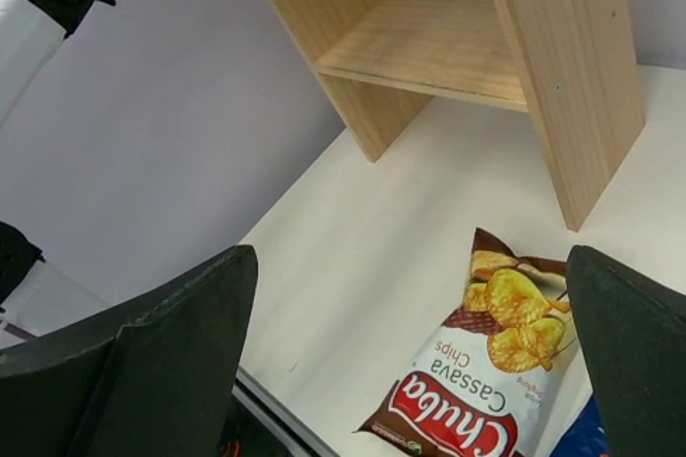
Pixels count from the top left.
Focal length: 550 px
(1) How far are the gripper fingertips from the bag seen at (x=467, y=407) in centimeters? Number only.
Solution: 42.6
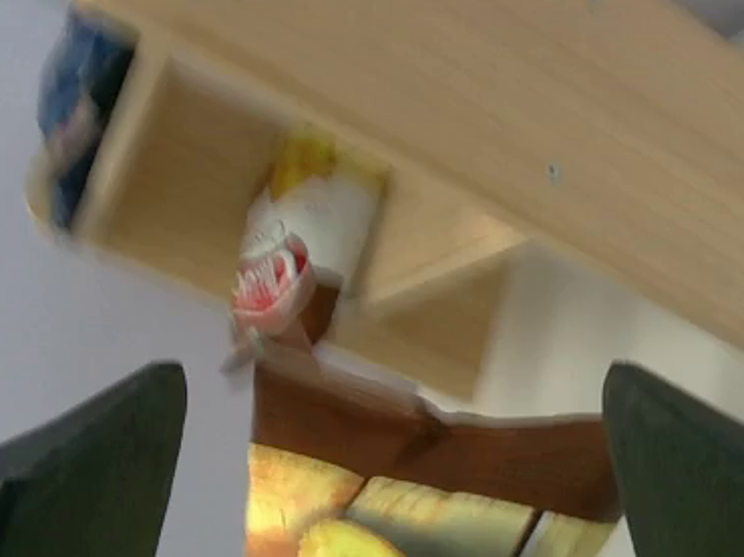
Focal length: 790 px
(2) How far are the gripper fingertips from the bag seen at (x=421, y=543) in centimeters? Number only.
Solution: 11.4
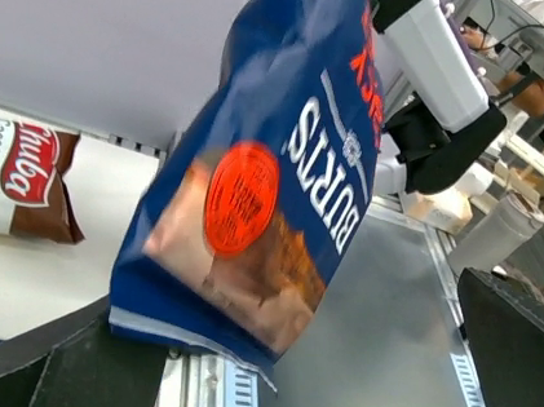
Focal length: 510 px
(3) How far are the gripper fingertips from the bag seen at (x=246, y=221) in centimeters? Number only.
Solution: 3.1
